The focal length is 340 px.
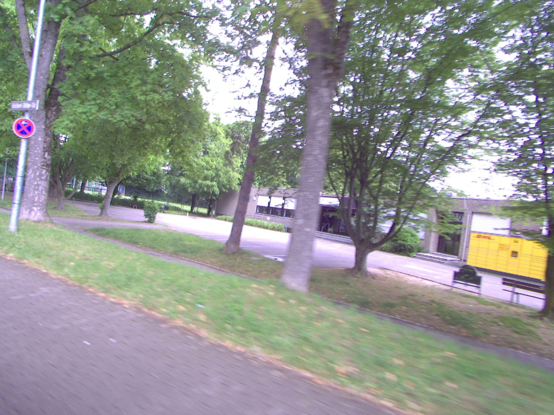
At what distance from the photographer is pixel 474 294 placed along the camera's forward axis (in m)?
13.2

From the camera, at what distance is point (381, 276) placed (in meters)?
13.6

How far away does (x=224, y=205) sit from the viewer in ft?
155

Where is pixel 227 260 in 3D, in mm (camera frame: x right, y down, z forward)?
(-1954, 2012, 13467)

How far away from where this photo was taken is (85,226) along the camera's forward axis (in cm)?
1802

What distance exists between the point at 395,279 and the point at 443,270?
5.81m

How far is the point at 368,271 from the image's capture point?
13.4 meters

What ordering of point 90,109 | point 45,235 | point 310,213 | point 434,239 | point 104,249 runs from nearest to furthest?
point 310,213, point 104,249, point 45,235, point 90,109, point 434,239

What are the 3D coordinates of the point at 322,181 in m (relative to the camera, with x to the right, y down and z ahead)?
(0.74, -0.40, 5.57)

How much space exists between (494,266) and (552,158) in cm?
1211

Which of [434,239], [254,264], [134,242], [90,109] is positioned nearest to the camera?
[90,109]

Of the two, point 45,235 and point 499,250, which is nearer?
point 45,235

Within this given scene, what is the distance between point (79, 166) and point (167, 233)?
9090 millimetres

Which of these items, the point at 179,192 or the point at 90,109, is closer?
the point at 90,109

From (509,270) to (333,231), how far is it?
15.7 metres

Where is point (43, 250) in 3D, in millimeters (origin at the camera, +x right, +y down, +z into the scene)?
(-4208, 747, 6165)

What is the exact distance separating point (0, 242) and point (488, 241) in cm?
2071

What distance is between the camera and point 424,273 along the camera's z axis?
16603 mm

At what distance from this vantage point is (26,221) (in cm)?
1012

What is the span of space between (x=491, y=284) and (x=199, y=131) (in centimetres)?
1445

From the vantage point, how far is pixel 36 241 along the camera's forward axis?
6427 millimetres

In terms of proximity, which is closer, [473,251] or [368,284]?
[368,284]

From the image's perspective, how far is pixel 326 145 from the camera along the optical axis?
5.56m
